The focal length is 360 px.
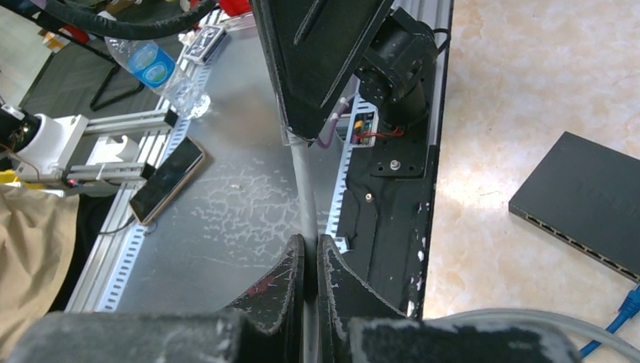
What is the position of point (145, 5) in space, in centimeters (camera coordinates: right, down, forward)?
(-136.4, -137.6, 288.0)

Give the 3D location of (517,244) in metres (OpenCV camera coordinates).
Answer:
(0.207, 0.066, 0.374)

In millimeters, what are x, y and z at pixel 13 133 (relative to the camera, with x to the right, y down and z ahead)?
(-643, -100, 763)

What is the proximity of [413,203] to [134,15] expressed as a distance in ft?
10.51

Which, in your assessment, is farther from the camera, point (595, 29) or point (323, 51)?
point (595, 29)

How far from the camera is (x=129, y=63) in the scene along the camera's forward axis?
1.931 ft

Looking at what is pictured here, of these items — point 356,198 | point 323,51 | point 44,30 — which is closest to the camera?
point 323,51

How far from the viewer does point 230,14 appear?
0.81 meters

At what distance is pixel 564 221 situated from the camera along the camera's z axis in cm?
34.3

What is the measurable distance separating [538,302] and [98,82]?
3.39 m

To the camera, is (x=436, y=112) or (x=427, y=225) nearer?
(x=427, y=225)

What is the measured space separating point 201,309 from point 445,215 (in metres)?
0.35

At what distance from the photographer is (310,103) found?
0.443ft

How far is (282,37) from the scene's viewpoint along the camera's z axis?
0.429ft

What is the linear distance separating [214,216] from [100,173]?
322mm

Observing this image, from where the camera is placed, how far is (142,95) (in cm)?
254.3

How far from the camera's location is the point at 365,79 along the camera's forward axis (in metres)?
0.40

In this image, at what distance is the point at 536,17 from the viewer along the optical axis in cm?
48.7

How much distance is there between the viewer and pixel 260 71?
27.05 inches

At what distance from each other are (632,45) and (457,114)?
203mm

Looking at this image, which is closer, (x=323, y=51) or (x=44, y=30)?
(x=323, y=51)

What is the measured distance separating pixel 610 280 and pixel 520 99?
22.6 centimetres

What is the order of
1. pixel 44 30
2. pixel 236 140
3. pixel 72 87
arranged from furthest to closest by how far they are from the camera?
pixel 44 30 → pixel 72 87 → pixel 236 140
